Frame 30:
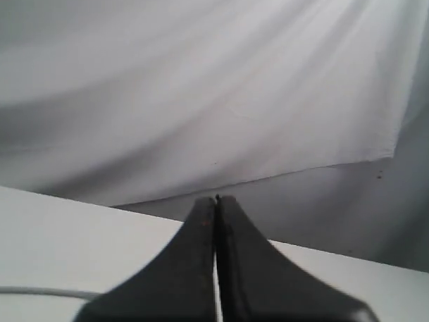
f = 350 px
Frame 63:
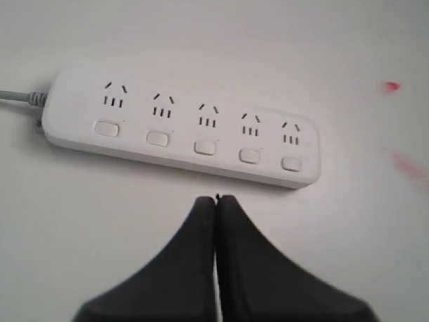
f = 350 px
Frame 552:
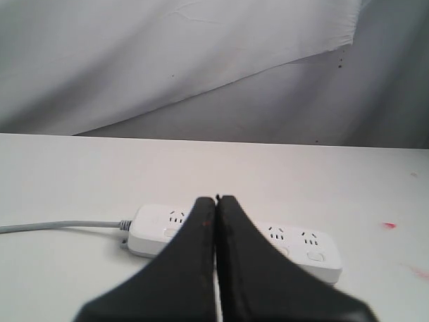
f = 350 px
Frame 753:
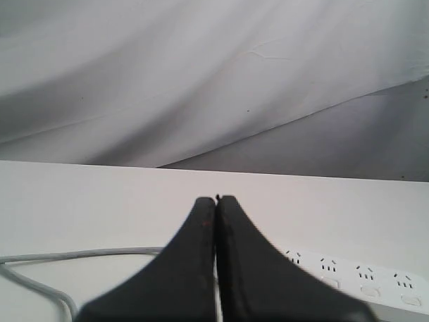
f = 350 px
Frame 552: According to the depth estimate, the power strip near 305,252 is 41 cm from the camera.
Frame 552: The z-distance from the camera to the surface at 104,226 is 42 cm.
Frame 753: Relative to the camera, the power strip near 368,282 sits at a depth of 40 cm.
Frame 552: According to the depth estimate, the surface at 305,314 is 5 cm from the camera.
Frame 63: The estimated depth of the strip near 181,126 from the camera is 29 cm.
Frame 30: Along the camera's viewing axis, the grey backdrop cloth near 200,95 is 70 cm out.
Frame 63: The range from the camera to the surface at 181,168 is 31 cm.
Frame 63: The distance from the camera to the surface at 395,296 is 33 cm.
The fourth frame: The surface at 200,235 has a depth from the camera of 9 cm.
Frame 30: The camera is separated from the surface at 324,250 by 90 cm.
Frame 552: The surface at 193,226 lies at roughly 9 cm from the camera.
